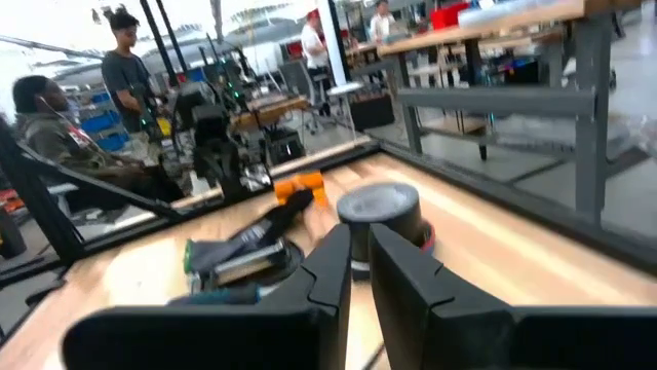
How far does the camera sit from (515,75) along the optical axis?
3.05 meters

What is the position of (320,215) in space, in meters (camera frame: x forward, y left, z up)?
(0.606, 0.010, -0.059)

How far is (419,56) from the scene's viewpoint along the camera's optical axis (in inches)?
82.50

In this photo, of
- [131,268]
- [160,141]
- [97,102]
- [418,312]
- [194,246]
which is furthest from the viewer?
[97,102]

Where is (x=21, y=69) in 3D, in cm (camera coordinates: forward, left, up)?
(433.3, 400.3, 148.2)

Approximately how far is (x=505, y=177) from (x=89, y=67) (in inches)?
211.60

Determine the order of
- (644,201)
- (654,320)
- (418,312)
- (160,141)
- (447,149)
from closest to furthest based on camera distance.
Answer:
(654,320)
(418,312)
(644,201)
(160,141)
(447,149)

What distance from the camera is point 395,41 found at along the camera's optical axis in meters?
1.97

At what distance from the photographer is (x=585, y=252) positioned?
34.7cm

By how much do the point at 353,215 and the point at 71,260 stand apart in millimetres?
672

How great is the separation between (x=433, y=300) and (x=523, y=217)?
17.37 inches

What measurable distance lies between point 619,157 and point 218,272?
1.47 meters

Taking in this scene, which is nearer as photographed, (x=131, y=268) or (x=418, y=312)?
(x=418, y=312)

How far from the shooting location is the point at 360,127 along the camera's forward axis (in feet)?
14.20

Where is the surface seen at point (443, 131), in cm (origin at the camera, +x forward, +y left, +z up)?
(204.5, -72.4, 31.8)

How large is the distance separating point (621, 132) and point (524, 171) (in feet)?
3.25

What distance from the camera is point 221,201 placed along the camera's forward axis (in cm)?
77.8

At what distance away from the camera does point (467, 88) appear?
1683 mm

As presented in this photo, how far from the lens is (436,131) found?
2116 millimetres

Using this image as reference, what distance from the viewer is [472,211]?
48.2 centimetres

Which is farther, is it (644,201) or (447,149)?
(447,149)

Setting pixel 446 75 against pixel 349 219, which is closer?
pixel 349 219

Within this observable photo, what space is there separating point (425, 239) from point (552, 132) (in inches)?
54.95
